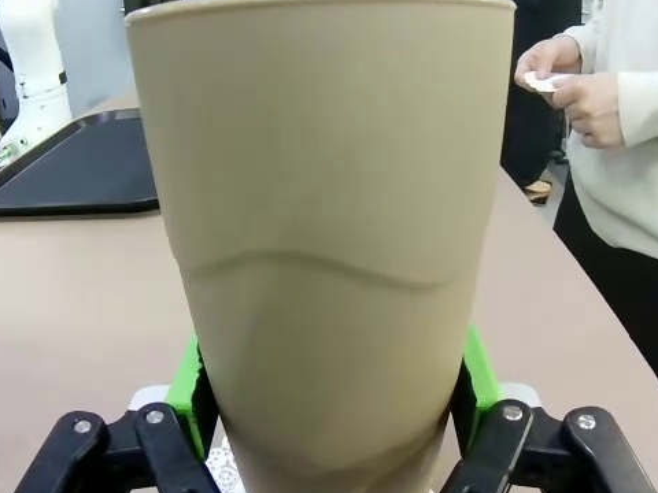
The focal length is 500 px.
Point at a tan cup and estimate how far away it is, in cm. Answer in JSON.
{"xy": [324, 123], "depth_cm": 6.8}
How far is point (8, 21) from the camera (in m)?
0.781
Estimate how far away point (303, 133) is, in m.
0.068
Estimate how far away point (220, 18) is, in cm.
6.2
